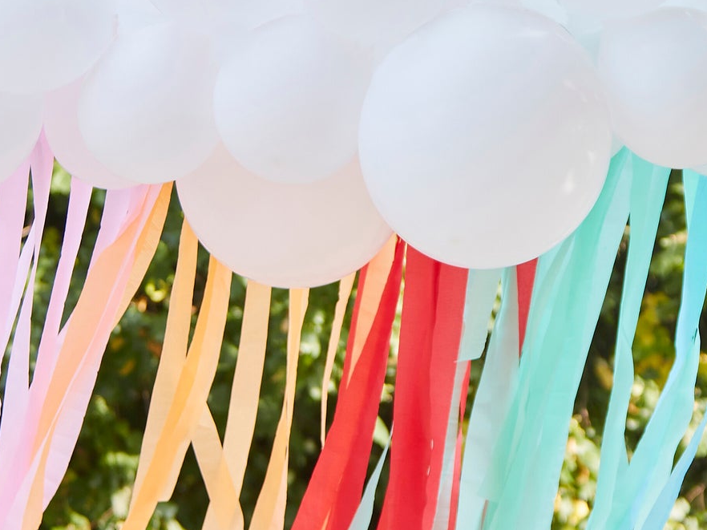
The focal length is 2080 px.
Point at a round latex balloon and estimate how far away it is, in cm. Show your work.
Pixel: (485, 137)
Edges: (450, 262), (519, 10)
Apparent span = √((519 − 450)² + (262 − 10)²) = 261 px
True span ≈ 29.0 cm
Distance from the camera = focal length × true span / apparent span = 2080 × 29.0 / 261 = 231.1 cm
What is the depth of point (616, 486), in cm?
281.3
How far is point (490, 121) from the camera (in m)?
2.273
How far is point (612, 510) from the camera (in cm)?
281.2
